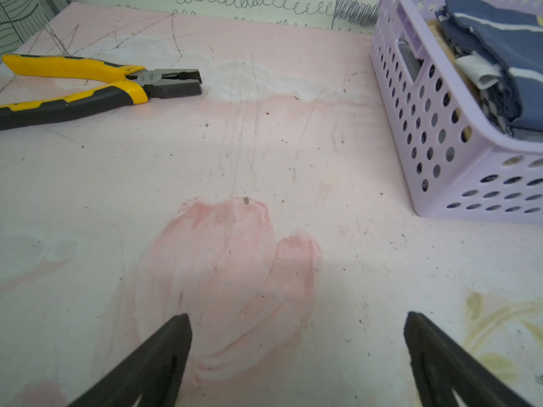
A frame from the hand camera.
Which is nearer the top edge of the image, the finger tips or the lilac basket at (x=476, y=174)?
the lilac basket at (x=476, y=174)
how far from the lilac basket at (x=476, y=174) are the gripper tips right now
~12.3 cm
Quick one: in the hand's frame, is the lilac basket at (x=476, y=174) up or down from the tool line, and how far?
up: 4.1 cm
